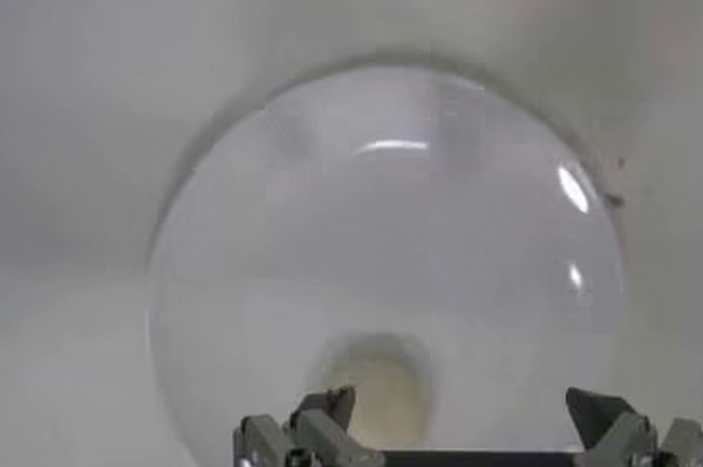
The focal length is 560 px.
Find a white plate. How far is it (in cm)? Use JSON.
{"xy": [387, 225], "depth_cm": 38.5}
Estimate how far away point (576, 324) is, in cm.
41.5
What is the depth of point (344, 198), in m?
0.376
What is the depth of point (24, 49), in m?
0.340
